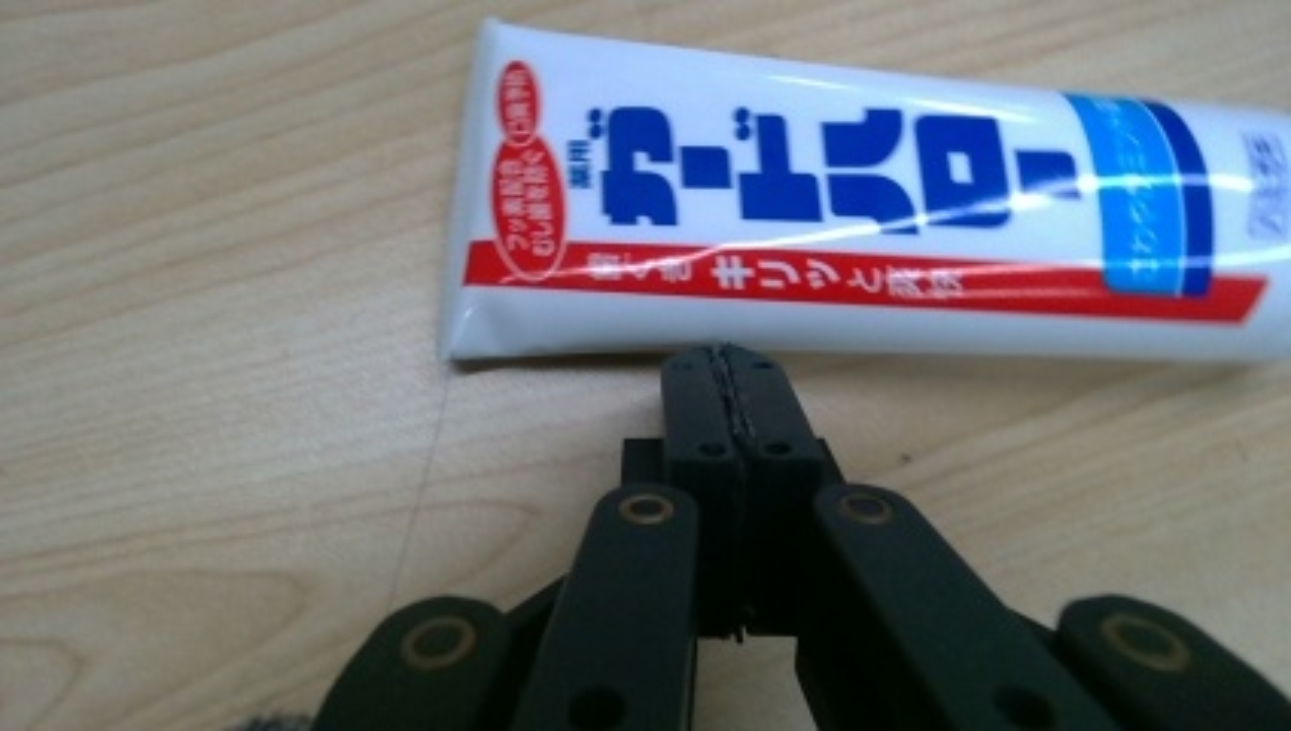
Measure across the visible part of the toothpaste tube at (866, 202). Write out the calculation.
Real size ≈ 5.0 cm
Edge pixels: (866, 71), (866, 348)
Size in pixels = 348 − 71 = 277 px
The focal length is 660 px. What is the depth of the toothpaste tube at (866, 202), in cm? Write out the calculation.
Distance = focal length × real size ÷ size in pixels = 660 × 5.0 ÷ 277 = 11.9 cm
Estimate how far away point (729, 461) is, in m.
0.074
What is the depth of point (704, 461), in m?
0.074
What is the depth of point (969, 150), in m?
0.114
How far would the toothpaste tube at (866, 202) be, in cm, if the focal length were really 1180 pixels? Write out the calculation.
Distance = focal length × real size ÷ size in pixels = 1180 × 5.0 ÷ 277 = 21.3 cm
